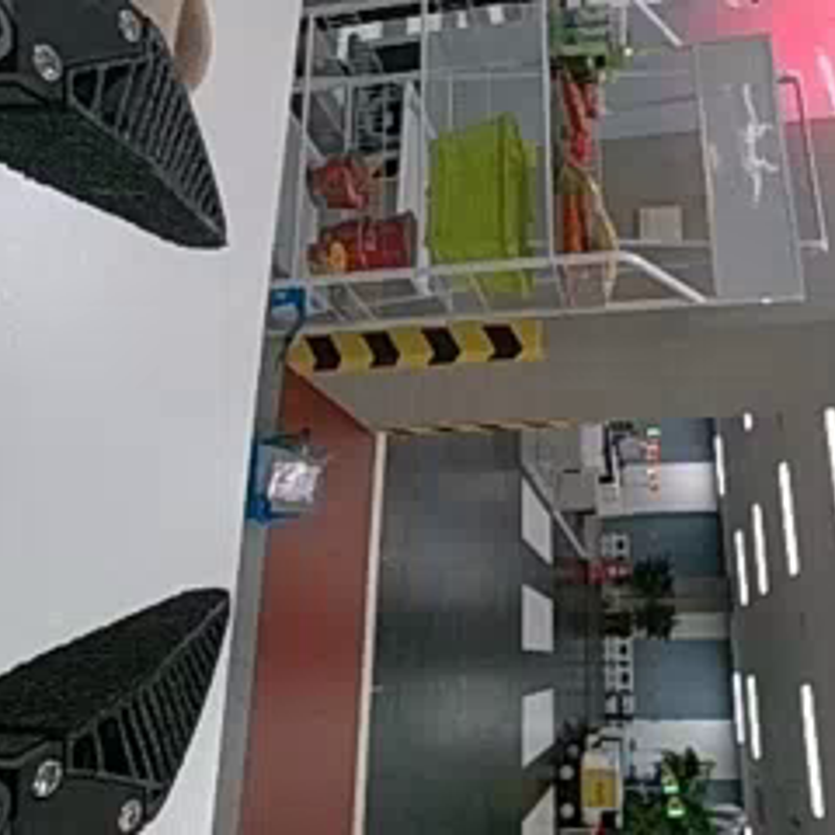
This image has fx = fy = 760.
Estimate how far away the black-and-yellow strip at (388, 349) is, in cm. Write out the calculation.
Actual span ≈ 80.3 cm
Edge pixels: (290, 355), (540, 340)
Span in the image = √((540 - 290)² + (355 - 340)²) = 250 px
Distance from the camera = focal length · actual span / span in the image = 760 · 80.3 / 250 = 244.1 cm
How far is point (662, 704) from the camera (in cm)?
1168.5
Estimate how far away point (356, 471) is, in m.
2.95
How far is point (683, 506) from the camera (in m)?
12.67
